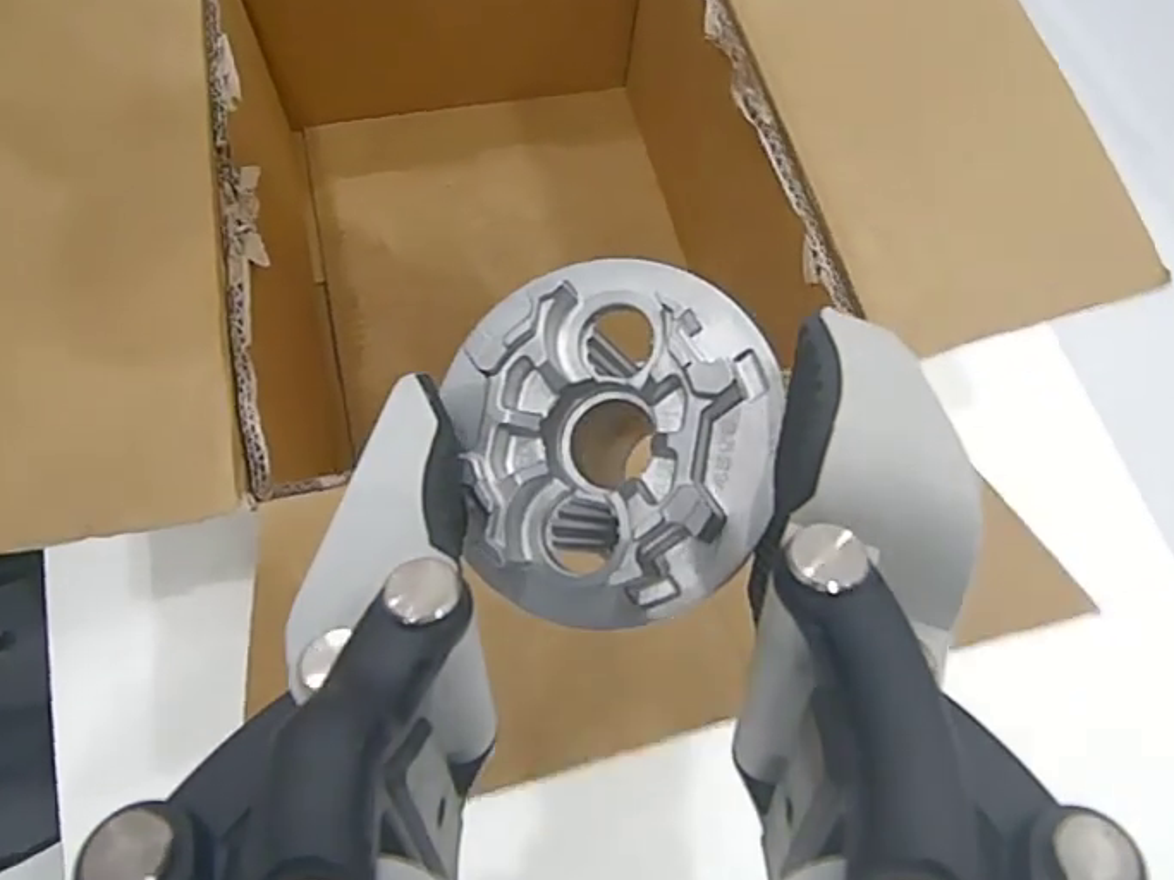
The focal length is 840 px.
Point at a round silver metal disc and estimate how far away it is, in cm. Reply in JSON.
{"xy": [616, 397], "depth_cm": 12.0}
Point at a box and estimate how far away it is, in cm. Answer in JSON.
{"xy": [181, 176], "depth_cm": 31.2}
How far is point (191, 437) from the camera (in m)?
0.269
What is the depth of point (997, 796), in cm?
7.6
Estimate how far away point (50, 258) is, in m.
0.281
